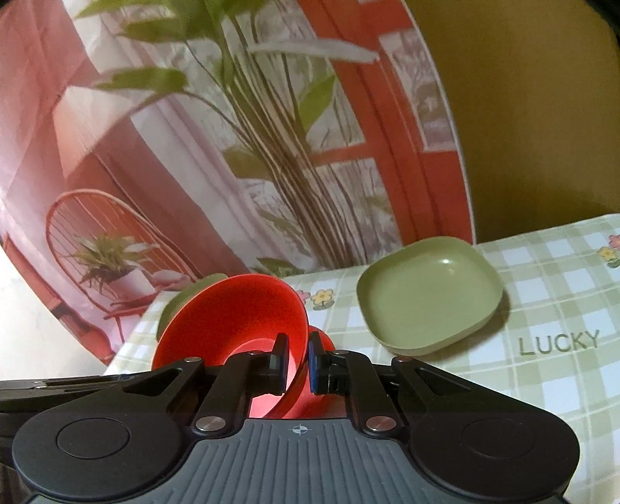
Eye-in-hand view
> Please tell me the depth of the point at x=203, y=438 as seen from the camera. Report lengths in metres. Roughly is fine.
It's 0.05 m away.
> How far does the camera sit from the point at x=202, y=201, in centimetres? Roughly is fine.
45 cm or so.
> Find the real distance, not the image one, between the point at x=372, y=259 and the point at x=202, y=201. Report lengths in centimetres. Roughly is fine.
Estimated: 29 cm.
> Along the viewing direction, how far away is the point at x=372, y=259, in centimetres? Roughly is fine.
45 cm, roughly.
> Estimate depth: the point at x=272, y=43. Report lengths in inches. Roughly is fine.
Roughly 10 in from the viewpoint.
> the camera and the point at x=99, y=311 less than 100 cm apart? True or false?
true
